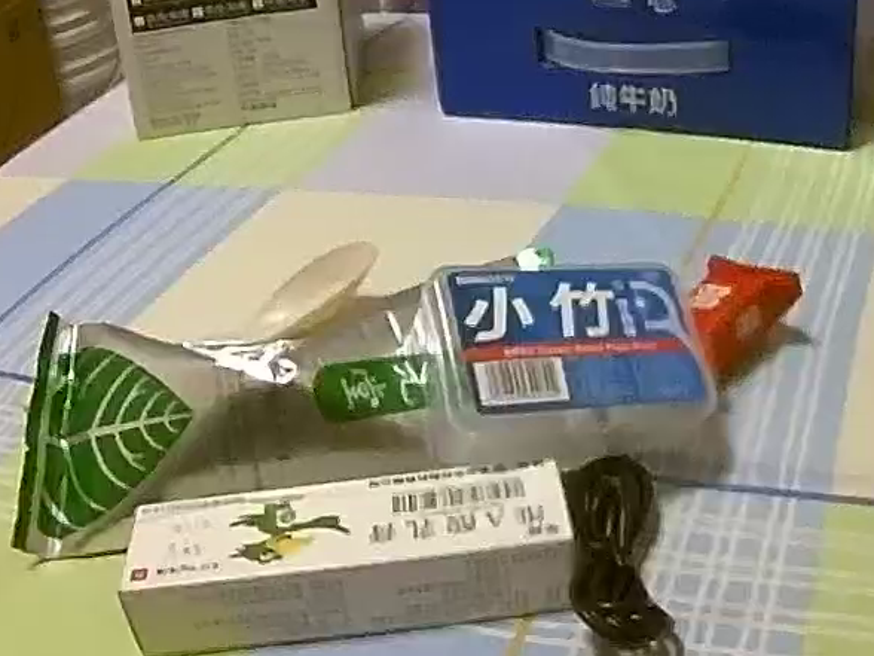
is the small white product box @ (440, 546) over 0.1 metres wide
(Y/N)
N
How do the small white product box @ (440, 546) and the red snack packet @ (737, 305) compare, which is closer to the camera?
the small white product box
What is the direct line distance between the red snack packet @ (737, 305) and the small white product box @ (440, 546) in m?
0.145 metres
